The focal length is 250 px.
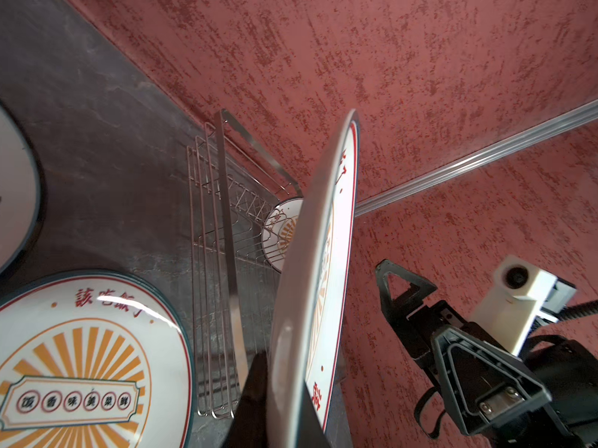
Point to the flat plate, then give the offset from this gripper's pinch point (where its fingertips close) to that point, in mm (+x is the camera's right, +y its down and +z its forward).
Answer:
(74, 349), offset (-175, 47, 96)

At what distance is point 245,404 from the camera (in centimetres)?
6.8

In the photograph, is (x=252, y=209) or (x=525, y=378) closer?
(x=525, y=378)

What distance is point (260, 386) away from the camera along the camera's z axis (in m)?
0.075

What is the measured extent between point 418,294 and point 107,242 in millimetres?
357

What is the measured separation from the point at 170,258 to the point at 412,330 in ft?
1.029

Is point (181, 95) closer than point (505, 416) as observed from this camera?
No

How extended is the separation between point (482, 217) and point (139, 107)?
36.26 inches

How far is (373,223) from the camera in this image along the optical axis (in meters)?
0.951

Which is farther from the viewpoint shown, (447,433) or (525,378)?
(447,433)

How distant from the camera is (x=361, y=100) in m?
0.583

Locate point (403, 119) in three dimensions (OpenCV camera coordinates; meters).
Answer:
(0.258, -0.245, 0.658)

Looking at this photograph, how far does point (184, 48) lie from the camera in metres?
0.420

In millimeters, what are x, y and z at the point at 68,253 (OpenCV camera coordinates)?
(-226, 27, 226)

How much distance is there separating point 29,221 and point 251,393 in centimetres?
22.5

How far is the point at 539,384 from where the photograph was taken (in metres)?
0.194

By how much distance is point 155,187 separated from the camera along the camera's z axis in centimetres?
35.2

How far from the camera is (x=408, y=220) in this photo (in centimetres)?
89.8
